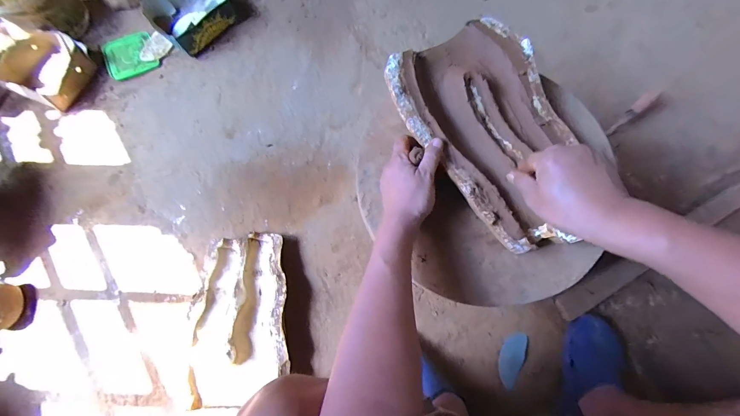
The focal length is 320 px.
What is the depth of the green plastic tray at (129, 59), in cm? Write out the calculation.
Edge pixels: (102, 52), (150, 34)
Real size ~ 14.3 cm
Size in the image = sqrt((150 - 102)**2 + (52 - 34)**2) = 51 px
Depth = focal length * real size / size in the image = 320 * 14.3 / 51 = 89.7 cm
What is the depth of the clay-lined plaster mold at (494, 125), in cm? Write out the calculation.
Edge pixels: (469, 20), (575, 243)
Real size ~ 35.2 cm
Size in the image = sqrt((575 - 469)**2 + (243 - 20)**2) = 247 px
Depth = focal length * real size / size in the image = 320 * 35.2 / 247 = 45.6 cm
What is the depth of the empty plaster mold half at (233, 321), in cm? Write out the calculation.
Edge pixels: (229, 238), (236, 409)
Real size ~ 37.8 cm
Size in the image = sqrt((236 - 229)**2 + (409 - 238)**2) = 171 px
Depth = focal length * real size / size in the image = 320 * 37.8 / 171 = 70.7 cm
